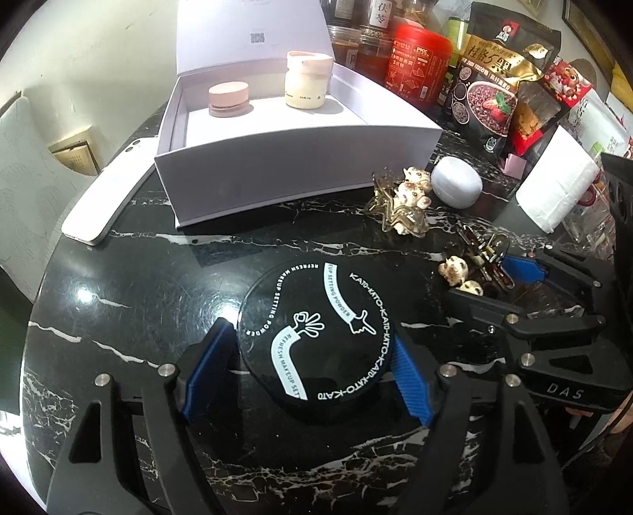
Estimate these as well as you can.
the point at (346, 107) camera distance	11 inches
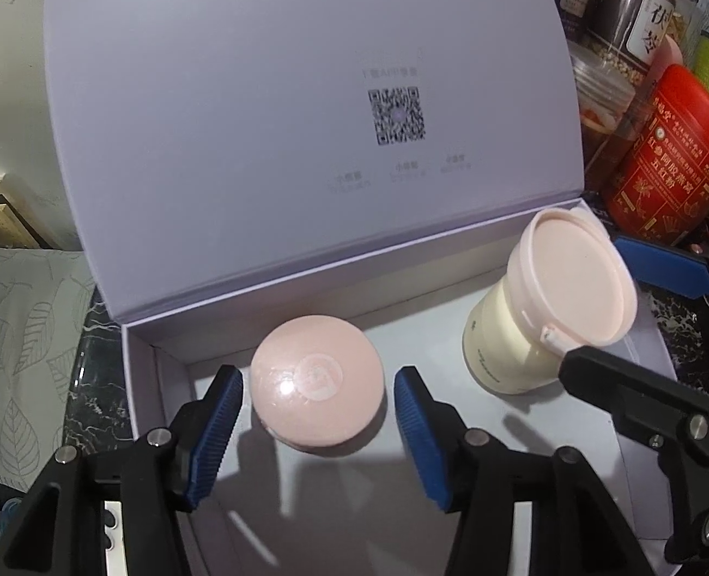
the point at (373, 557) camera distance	5 inches
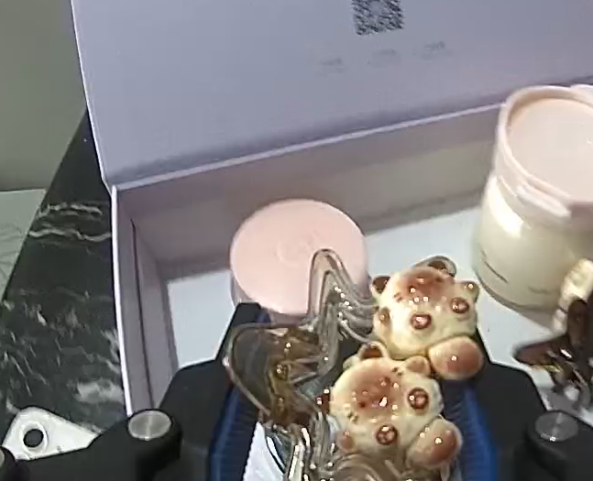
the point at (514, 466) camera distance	3 inches
